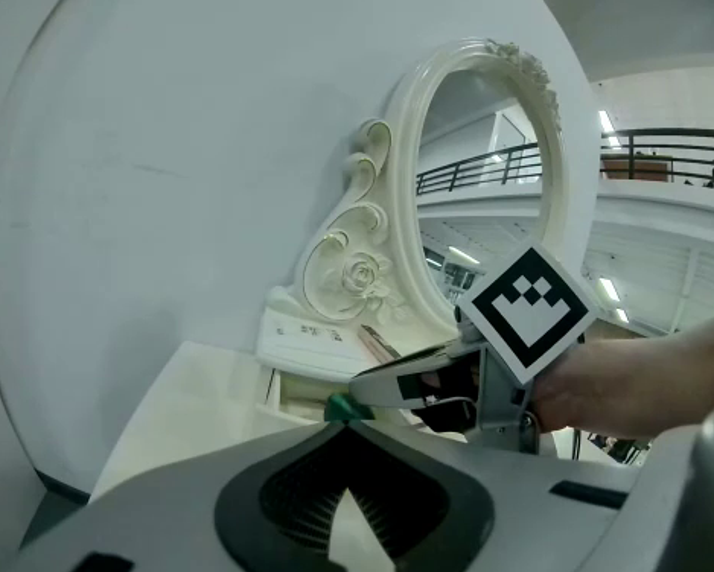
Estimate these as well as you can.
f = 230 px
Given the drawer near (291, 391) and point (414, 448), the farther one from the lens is the drawer near (291, 391).
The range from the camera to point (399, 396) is 17 cm.
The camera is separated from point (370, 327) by 38 cm.
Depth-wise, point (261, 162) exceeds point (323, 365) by 8 cm.
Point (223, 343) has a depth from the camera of 34 cm.
